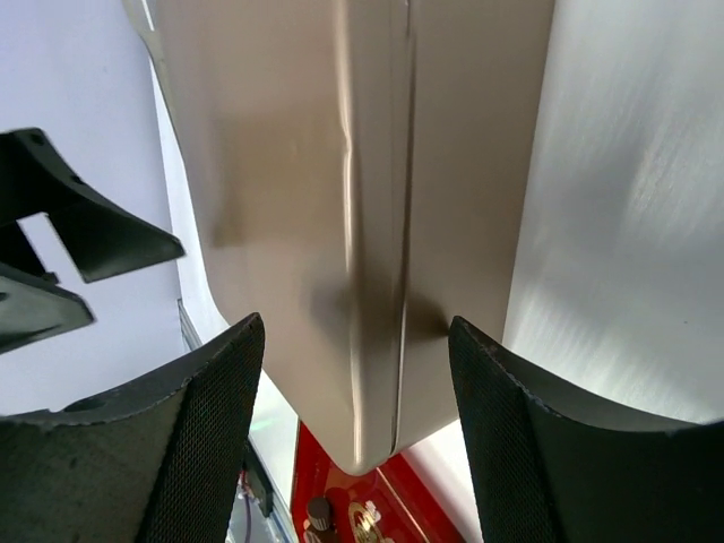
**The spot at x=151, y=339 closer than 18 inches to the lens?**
No

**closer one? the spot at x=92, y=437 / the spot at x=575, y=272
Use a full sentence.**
Between the spot at x=92, y=437 and the spot at x=575, y=272, the one more in the foreground is the spot at x=92, y=437.

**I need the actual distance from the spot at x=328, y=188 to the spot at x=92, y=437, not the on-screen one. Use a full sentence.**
The distance of the spot at x=328, y=188 from the spot at x=92, y=437 is about 3.2 inches.

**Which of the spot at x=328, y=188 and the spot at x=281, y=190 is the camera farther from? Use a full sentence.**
Seen from the camera, of the spot at x=328, y=188 and the spot at x=281, y=190 the further one is the spot at x=281, y=190.

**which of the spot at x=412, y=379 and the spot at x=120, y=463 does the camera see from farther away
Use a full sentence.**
Of the spot at x=412, y=379 and the spot at x=120, y=463, the one farther from the camera is the spot at x=412, y=379.

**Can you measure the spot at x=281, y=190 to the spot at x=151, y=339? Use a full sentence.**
The distance of the spot at x=281, y=190 from the spot at x=151, y=339 is about 31.0 inches.

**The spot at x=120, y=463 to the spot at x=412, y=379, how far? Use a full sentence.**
A straight line from the spot at x=120, y=463 to the spot at x=412, y=379 would be 4.0 inches long.

